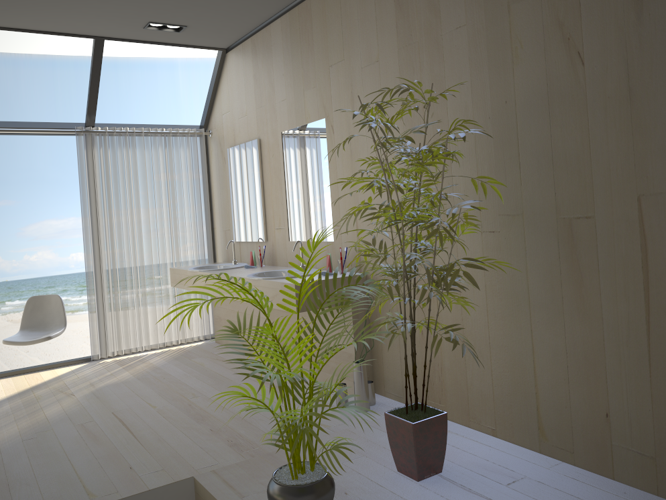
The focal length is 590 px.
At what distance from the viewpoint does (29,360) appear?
14357 mm

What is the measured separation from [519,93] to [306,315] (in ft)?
7.35

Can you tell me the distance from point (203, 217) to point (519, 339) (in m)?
3.80

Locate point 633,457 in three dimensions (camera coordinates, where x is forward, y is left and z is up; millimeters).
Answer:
(2436, -1203, -827)

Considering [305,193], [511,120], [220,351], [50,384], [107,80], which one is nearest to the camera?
[511,120]

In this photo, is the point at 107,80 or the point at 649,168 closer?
the point at 649,168

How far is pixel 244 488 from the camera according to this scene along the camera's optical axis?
268cm

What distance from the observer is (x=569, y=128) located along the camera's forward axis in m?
2.51

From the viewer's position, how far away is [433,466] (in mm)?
2664

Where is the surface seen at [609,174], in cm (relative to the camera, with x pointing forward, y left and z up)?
(238, -111, 30)

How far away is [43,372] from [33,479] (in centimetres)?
240

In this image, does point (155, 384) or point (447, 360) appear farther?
point (155, 384)

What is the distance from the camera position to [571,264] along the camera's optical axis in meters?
2.57

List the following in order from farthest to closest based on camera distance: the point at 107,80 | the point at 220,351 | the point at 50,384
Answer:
the point at 107,80, the point at 220,351, the point at 50,384

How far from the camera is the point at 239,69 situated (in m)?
5.18

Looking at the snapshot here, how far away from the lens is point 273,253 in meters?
4.94

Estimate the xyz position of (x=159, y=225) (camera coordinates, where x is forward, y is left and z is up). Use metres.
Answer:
(5.65, 1.65, 0.24)

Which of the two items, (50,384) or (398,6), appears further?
(50,384)

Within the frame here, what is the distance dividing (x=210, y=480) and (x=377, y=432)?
0.91 meters

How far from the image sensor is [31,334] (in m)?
4.80

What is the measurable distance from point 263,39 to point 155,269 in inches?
93.0

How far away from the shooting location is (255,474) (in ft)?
9.24

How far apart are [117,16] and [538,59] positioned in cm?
318
